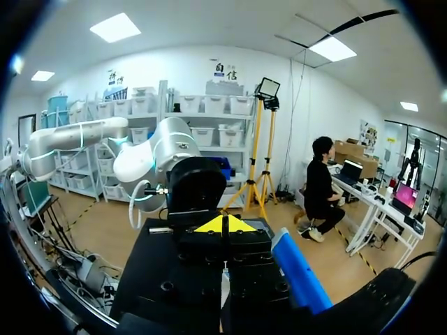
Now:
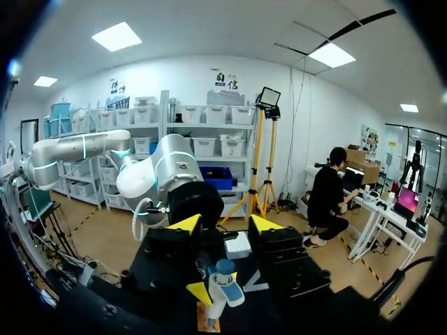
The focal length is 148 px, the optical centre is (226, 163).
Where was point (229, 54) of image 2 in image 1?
[229, 44]
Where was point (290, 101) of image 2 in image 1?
[289, 93]
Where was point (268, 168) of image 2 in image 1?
[266, 159]
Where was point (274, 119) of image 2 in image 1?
[273, 110]
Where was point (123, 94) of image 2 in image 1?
[121, 85]
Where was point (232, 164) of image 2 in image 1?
[231, 154]
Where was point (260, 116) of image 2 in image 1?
[259, 106]
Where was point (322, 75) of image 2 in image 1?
[322, 68]
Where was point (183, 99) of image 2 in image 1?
[181, 89]
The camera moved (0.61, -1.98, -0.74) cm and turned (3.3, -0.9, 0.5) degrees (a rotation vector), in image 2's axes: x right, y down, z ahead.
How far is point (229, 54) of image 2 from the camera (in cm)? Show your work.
Same point in image 1: (229, 44)
Lens distortion: too large to triangulate
Estimated depth ~ 195.8 cm
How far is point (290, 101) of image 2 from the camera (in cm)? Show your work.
Same point in image 1: (289, 93)
Lens distortion: too large to triangulate
Estimated depth ~ 228.6 cm
